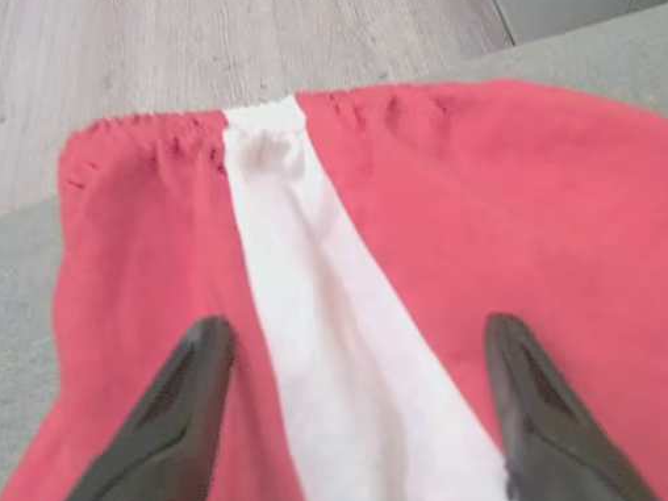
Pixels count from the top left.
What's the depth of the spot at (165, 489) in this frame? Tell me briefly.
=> Close to 3.0 inches.
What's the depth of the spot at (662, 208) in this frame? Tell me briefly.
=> Close to 5.0 inches.
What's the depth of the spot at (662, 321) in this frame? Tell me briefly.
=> Close to 4.4 inches.
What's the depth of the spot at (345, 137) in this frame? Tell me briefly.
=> Close to 5.9 inches.
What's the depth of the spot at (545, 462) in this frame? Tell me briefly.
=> Close to 3.1 inches.
